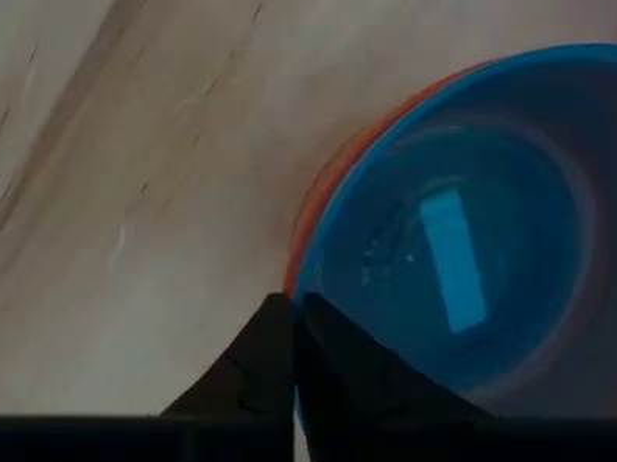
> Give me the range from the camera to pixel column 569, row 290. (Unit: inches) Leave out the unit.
6
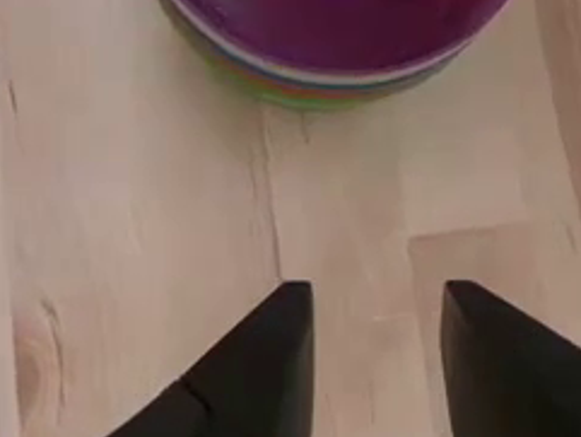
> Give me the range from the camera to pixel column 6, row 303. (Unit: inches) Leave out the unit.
11
